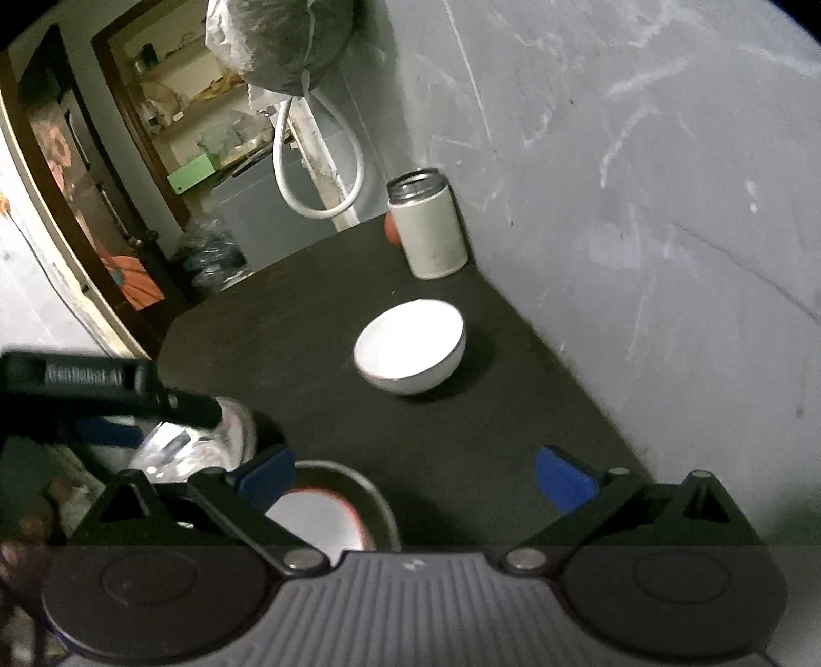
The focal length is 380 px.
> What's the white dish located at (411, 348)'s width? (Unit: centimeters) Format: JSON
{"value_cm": 8.4}
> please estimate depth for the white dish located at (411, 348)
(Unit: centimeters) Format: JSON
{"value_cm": 28.1}
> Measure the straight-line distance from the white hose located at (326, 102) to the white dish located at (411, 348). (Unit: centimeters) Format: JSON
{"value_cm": 55.2}
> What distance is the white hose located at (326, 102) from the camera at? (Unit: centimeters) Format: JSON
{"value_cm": 56.3}
